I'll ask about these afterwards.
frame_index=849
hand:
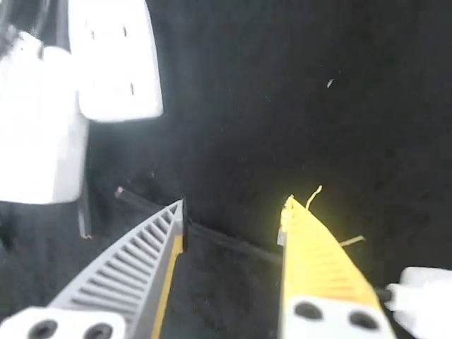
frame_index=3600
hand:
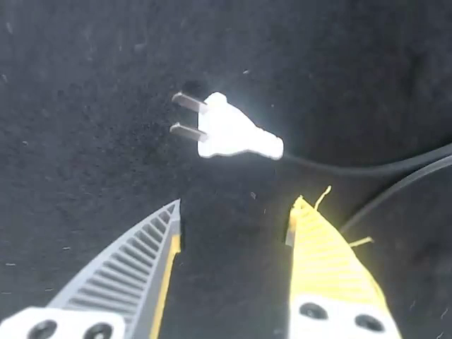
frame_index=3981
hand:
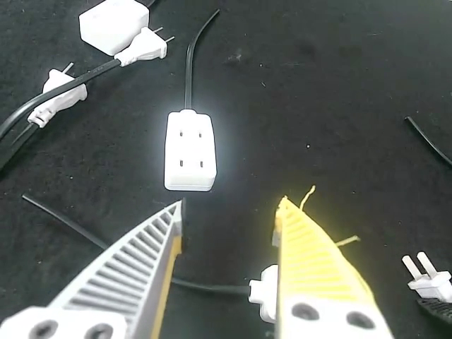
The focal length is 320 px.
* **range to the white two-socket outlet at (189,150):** 0.195 metres.
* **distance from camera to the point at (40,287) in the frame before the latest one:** 0.191 metres.
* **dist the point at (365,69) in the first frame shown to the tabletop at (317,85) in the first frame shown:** 0.025 metres.
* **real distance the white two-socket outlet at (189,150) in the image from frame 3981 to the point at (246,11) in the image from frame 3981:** 0.205 metres.
